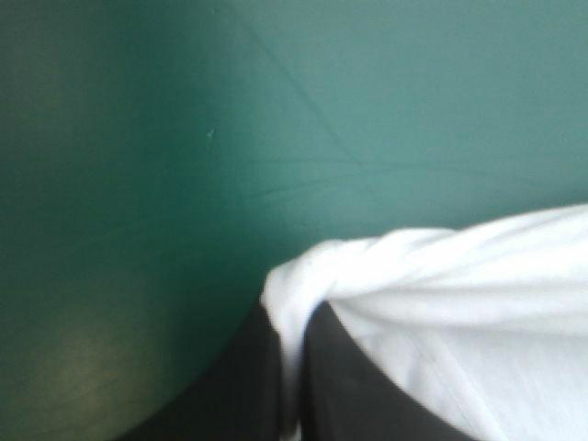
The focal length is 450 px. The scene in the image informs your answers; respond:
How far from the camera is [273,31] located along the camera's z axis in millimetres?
170

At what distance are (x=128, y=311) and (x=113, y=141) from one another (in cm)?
6.1

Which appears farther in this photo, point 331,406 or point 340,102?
point 340,102

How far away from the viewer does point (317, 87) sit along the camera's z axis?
0.168 metres

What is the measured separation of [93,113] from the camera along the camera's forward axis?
0.167m

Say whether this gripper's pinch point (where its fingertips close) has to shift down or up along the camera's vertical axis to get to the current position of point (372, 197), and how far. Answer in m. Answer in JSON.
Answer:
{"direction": "up", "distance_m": 0.032}

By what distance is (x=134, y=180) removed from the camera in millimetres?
163

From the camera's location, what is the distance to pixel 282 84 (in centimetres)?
16.8

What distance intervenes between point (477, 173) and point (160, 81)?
120mm

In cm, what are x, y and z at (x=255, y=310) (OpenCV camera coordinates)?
(-0.8, 2.5, 10.1)

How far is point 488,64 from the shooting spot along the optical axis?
0.169 meters

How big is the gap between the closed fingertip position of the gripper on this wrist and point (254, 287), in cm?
4.2

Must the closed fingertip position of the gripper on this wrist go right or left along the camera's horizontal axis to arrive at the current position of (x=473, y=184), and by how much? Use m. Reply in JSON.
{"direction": "right", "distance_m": 0.064}

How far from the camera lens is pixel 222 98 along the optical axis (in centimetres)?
16.7

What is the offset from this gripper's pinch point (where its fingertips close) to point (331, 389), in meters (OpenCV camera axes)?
(0.005, -0.002, -0.048)

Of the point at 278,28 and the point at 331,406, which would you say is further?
the point at 278,28

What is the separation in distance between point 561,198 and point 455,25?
0.074 meters

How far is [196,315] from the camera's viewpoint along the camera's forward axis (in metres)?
0.158

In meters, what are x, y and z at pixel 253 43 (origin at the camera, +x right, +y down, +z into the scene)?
(-0.014, -0.058, 0.170)

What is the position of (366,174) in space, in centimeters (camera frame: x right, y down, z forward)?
(2.7, -0.9, 16.4)

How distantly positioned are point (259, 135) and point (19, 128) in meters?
0.087

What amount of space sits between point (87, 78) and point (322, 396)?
0.147 meters

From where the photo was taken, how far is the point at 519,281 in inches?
5.85

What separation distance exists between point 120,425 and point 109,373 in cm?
1.7
